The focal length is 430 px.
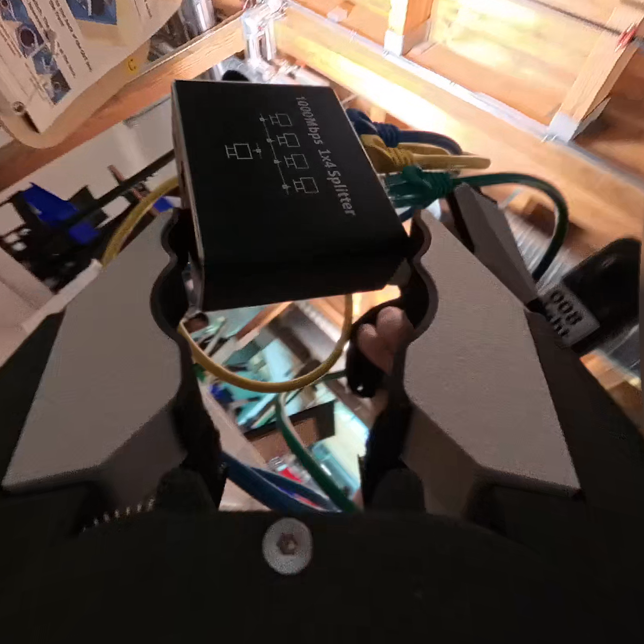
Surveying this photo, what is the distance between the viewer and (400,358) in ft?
0.269

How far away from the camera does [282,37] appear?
9.985 feet

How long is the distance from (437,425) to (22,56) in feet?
1.705

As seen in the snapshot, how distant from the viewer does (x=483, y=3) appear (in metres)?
2.401

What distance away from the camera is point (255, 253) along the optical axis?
0.376 ft

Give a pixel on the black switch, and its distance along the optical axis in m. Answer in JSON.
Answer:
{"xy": [282, 194], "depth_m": 0.121}

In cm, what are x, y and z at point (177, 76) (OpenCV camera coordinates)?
(-108.6, -186.3, 290.0)

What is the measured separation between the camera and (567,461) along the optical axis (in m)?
0.069

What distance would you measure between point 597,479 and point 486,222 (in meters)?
0.124

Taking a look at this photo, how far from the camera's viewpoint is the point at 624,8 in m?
1.762

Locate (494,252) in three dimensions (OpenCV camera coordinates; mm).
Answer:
(70, -31, 177)

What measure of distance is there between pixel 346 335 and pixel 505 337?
0.571ft

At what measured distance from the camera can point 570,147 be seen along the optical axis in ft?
7.808

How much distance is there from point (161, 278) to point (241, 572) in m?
0.064

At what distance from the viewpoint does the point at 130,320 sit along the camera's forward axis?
0.285ft
